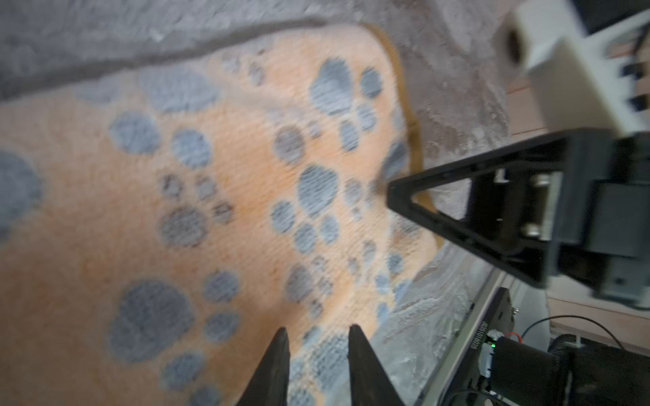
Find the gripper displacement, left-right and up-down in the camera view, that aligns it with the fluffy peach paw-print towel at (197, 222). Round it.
5 cm left / 4 cm up

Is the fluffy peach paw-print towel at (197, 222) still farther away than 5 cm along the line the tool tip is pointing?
Nope

